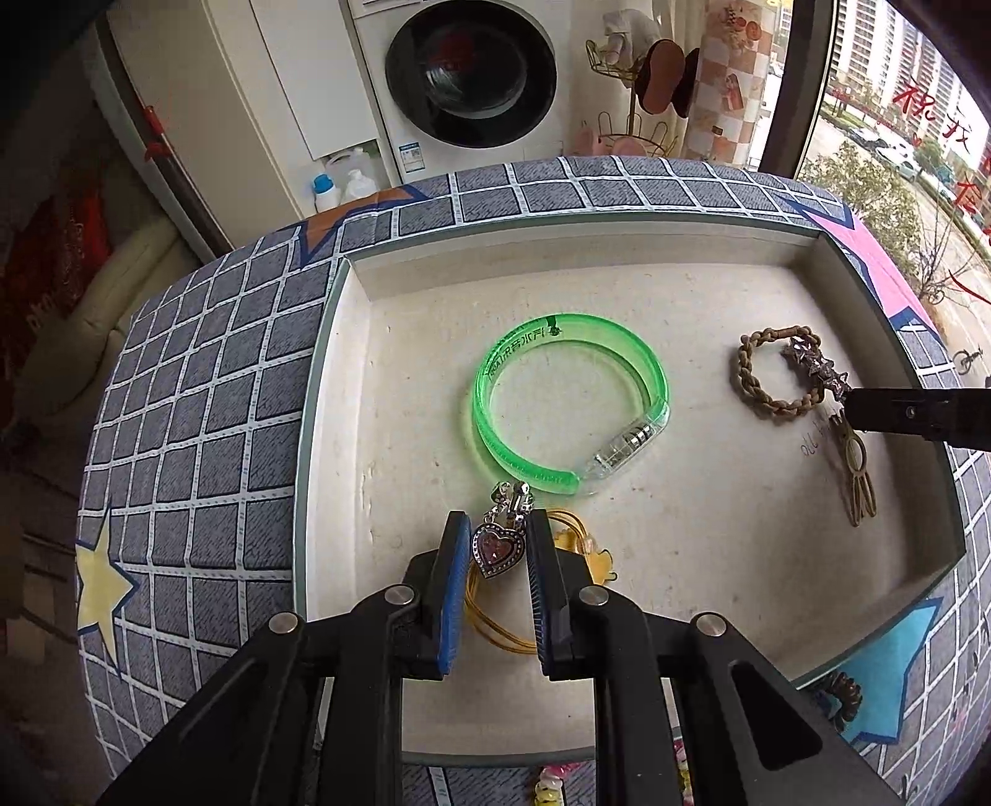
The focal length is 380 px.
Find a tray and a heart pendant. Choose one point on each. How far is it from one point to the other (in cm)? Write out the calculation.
Tray: pixel (728, 516), depth ≈ 12.7 cm
Heart pendant: pixel (497, 547), depth ≈ 12.8 cm
Difference across the image ≈ 9.0 cm
Depth difference = 12.8 - 12.7 = 0.1 cm
Total distance = √(difference across the image² + depth difference²) = √(9.0² + 0.1²) = 9.0 cm
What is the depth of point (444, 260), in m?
0.179
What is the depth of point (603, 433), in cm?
14.7
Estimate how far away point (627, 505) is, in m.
0.134
